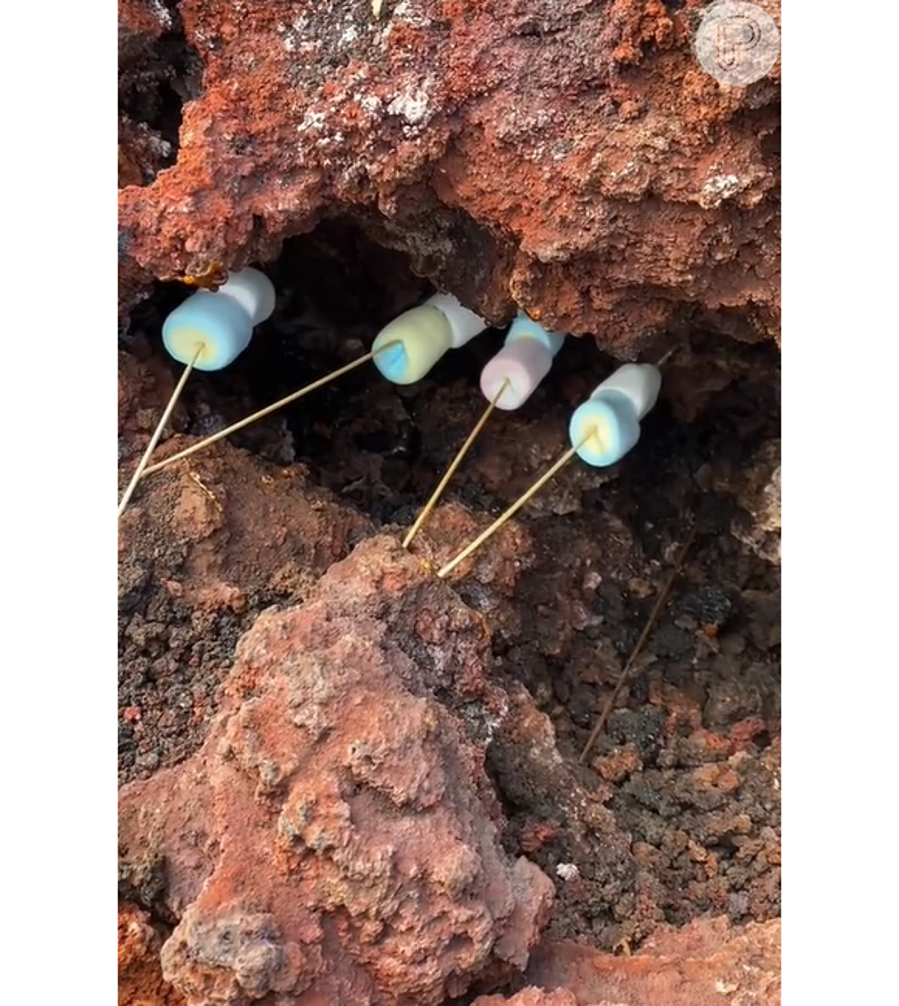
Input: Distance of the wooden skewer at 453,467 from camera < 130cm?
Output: yes
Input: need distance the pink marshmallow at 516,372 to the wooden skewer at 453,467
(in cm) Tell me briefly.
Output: Best guess: 5.7cm.
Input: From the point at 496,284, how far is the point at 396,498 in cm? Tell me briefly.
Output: That's roughly 12.9cm.
